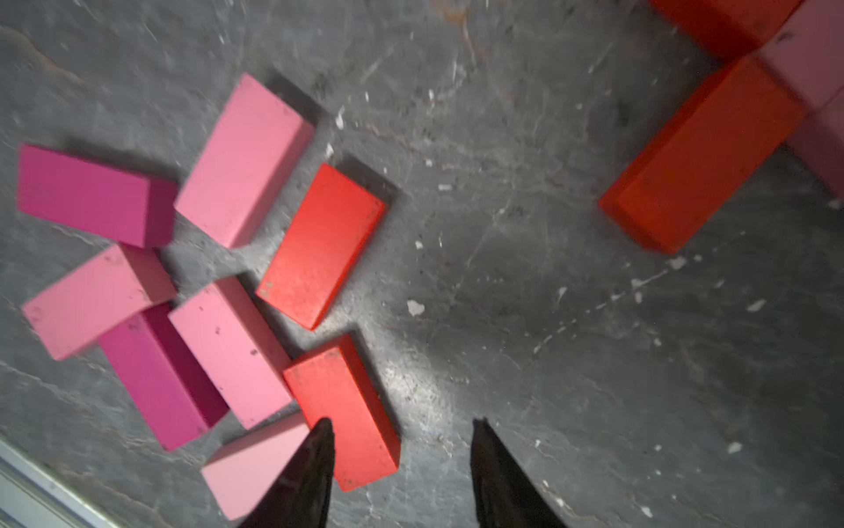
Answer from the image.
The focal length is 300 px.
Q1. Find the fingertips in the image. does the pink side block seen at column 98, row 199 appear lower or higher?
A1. In the image, the pink side block seen at column 98, row 199 appears higher than the fingertips.

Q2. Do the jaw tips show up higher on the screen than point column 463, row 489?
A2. Yes.

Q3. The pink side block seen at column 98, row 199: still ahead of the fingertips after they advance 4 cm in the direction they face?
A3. yes

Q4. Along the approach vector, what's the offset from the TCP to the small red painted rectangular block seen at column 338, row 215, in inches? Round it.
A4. 2 in forward.

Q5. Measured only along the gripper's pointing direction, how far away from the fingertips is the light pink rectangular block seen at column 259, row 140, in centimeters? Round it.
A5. The light pink rectangular block seen at column 259, row 140: 6 cm.

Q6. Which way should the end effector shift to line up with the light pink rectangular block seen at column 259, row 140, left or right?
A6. I'm going with left.

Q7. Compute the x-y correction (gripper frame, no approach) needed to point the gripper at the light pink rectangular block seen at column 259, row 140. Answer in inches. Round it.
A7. To line the gripper up with the light pink rectangular block seen at column 259, row 140 in its own frame, it should move 2 in to the left and 3 in up.

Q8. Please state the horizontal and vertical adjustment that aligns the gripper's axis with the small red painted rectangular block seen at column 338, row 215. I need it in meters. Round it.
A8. The alignment correction needed for the small red painted rectangular block seen at column 338, row 215 in the end effector's frame is 0.03 m to the left and 0.05 m up.

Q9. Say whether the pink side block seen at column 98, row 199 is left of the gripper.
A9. yes

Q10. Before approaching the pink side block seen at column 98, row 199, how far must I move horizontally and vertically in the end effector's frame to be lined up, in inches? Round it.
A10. To center the pink side block seen at column 98, row 199 on the tool axis, the gripper moves 5 in to the left and 2 in up.

